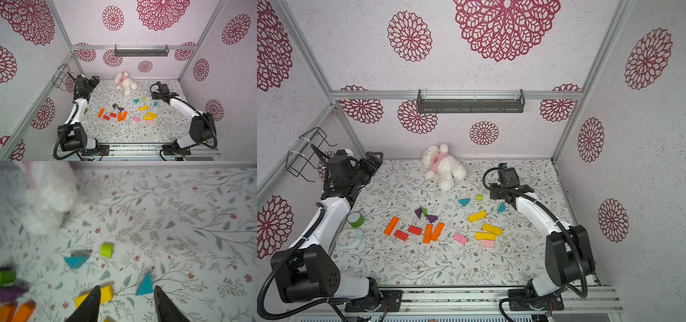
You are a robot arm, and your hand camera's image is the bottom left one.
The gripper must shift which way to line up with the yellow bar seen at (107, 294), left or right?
Left.

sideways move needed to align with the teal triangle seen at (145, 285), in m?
0.039 m right.

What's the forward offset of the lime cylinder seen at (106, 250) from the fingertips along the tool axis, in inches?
5.5 in.

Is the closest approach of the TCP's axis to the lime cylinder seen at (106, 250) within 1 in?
Nope.

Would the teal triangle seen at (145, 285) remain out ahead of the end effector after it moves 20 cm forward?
Nope.

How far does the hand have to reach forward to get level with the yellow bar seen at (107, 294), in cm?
7.6 cm.

